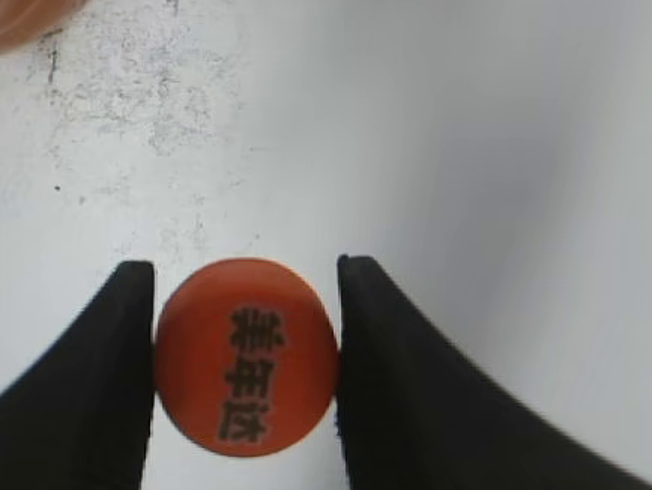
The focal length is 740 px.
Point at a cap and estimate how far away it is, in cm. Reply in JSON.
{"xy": [245, 355], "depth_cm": 11.0}
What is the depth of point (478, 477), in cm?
6.5
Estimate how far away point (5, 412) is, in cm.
7.8
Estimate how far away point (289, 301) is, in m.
0.112
